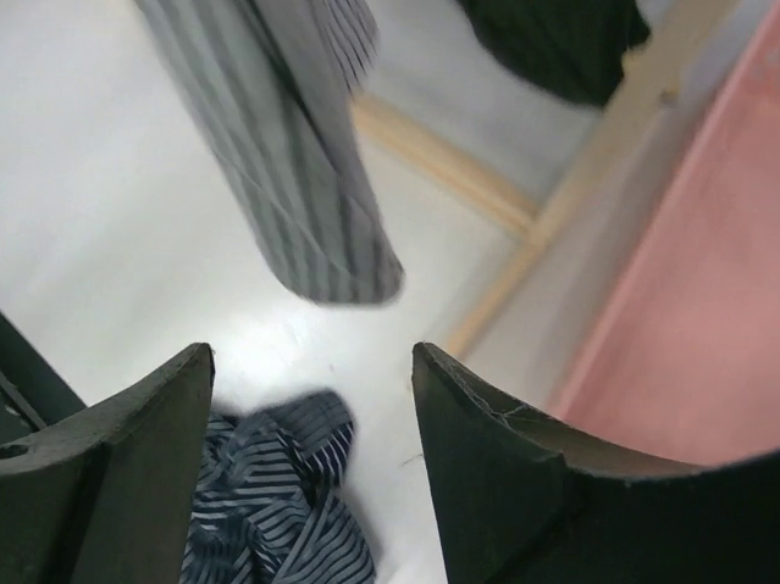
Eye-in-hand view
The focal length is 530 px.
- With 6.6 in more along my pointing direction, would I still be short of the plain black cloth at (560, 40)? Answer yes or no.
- yes
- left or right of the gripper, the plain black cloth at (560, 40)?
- right
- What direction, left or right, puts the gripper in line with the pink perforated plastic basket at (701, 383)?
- right
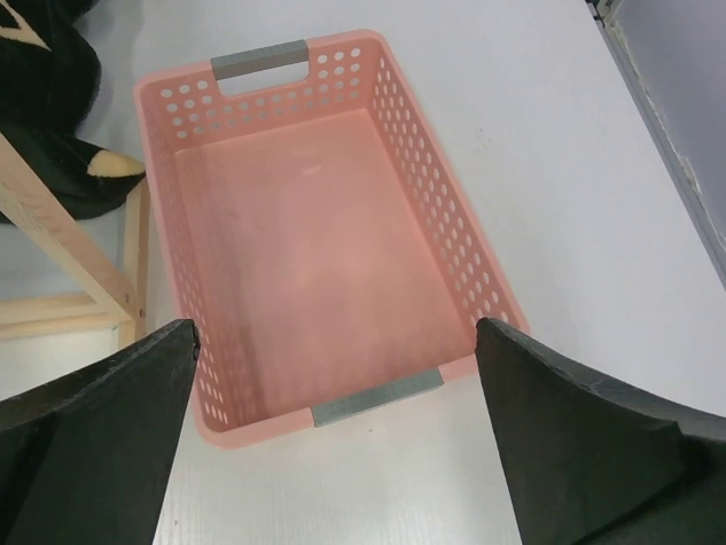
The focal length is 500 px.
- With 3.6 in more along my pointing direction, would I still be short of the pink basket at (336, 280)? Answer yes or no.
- yes
